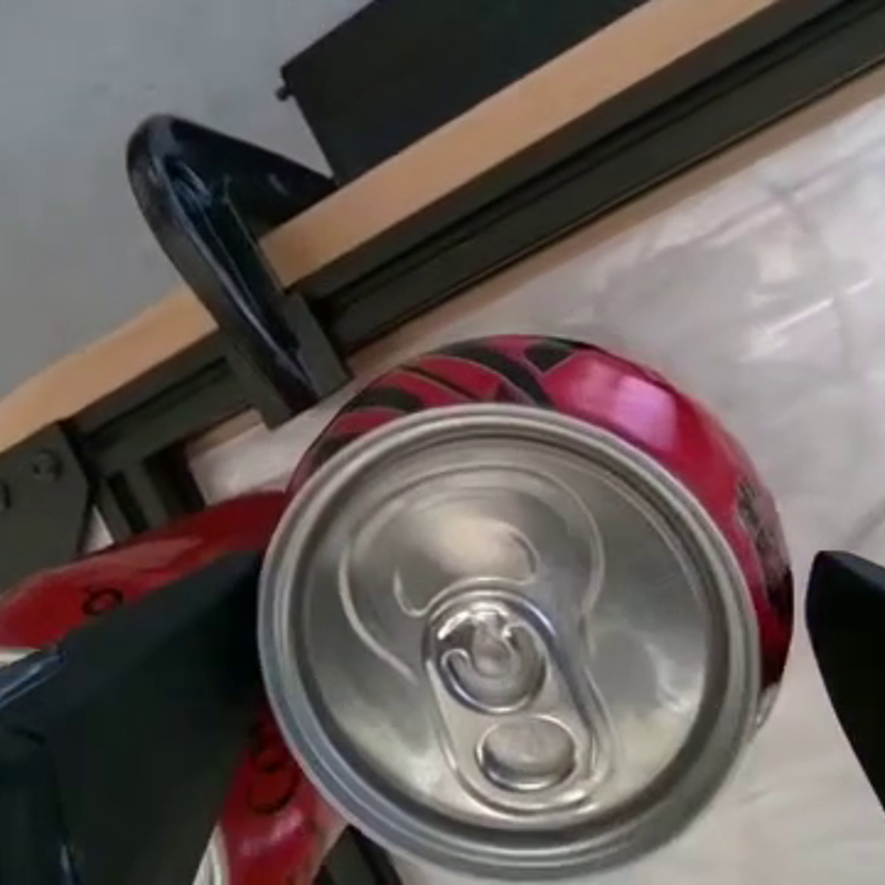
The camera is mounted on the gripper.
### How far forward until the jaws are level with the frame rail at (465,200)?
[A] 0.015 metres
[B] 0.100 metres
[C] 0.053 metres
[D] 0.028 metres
B

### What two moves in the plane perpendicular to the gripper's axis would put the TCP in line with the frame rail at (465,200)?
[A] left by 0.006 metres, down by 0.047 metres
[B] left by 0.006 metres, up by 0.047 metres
B

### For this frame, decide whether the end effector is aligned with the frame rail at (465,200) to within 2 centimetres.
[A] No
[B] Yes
A

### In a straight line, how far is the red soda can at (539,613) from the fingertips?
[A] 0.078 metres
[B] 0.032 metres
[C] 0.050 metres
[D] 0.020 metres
D

